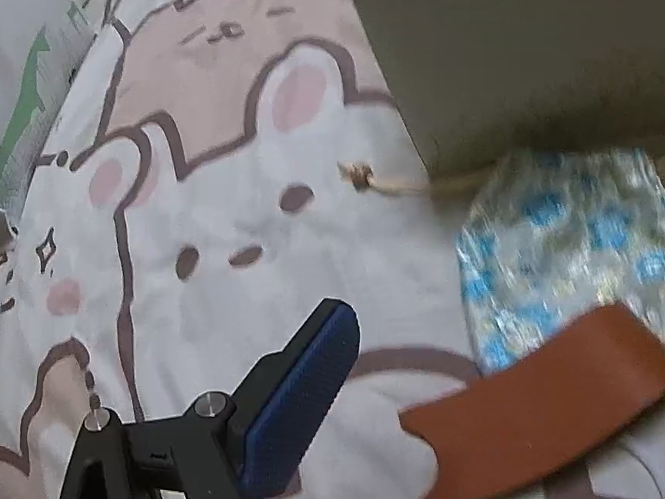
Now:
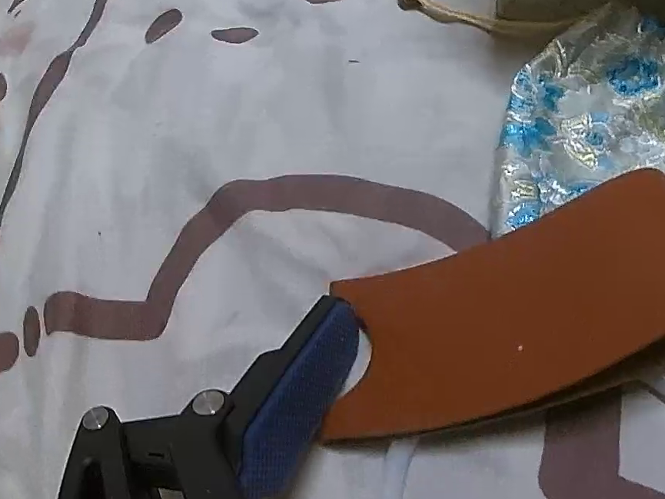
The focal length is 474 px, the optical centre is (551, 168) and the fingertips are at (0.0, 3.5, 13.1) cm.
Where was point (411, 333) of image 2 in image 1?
[456, 442]
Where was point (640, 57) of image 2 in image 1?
[544, 191]
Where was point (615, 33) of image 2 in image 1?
[520, 177]
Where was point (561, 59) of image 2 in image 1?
[486, 215]
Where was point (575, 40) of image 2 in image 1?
[491, 195]
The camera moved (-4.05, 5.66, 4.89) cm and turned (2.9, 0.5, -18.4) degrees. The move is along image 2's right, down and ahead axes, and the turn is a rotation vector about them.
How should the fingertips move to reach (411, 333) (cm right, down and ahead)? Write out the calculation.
Same point in image 1: (456, 442)
Lens distortion: too large to triangulate
Estimated depth ≈ 9.8 cm
Right of the camera ≈ -3.1 cm
Down from the camera ≈ 3.7 cm
From the fingertips = (right, down, depth) − fingertips = (-3.1, 3.7, 9.8) − (0.0, 3.5, 13.1) = (-3.1, 0.2, -3.3) cm
Would closing now pinch that exact spot? maybe
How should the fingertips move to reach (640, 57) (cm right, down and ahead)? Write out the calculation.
Same point in image 1: (544, 191)
Lens distortion: small
Corrected for the turn = (544, 191) rotated by (-2.9, -0.5, 18.4) degrees = (529, 211)
Shift in y = 211 − 57 = 154 px
Pixels from centre = 211 − 168 = 43 px
Depth = (focal length × move down − pixels from centre × move ahead) / shift = (474 × 5.66 − 43 × 4.89) / 154 = (2682.84 − 210.27) / 154 = 2472.57 / 154 = 16.1 cm
Right of the camera ≈ 3.1 cm
Down from the camera ≈ -3.9 cm
From the fingertips = (right, down, depth) − fingertips = (3.1, -3.9, 16.1) − (0.0, 3.5, 13.1) = (3.1, -7.4, 3.0) cm
Would closing now pinch that exact spot? no
